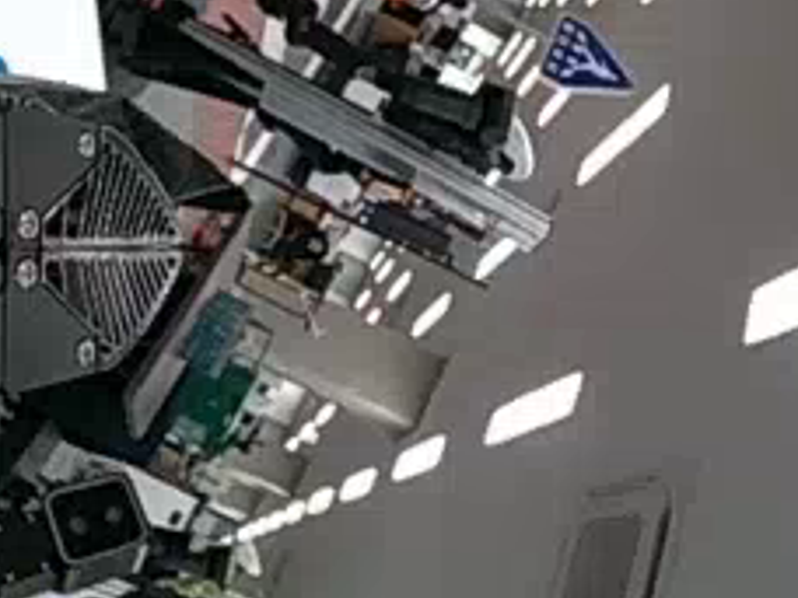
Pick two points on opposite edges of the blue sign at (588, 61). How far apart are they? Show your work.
Physical size ≈ 42.2 cm
Edges: (550, 45), (627, 78)
Size in pixels = √((627 − 550)² + (78 − 45)²) = 84 px
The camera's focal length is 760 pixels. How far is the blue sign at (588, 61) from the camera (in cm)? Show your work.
Distance from the camera = focal length × physical size / size in pixels = 760 × 42.2 / 84 = 381.8 cm
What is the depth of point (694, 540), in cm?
270.7
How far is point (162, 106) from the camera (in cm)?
374.5
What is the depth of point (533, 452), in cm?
447.4
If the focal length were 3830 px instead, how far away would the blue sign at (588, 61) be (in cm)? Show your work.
Distance from the camera = focal length × physical size / size in pixels = 3830 × 42.2 / 84 = 1924.1 cm
